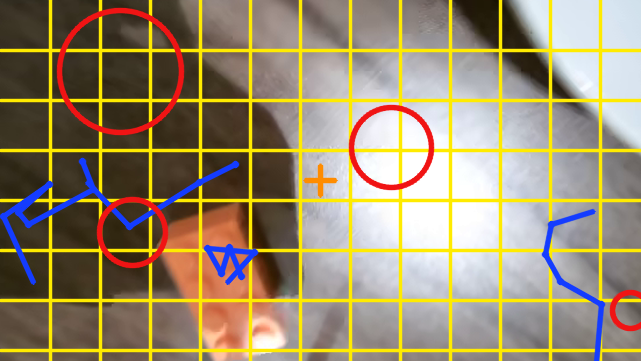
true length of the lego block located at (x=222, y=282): 34 mm
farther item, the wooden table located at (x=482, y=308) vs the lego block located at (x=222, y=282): the wooden table
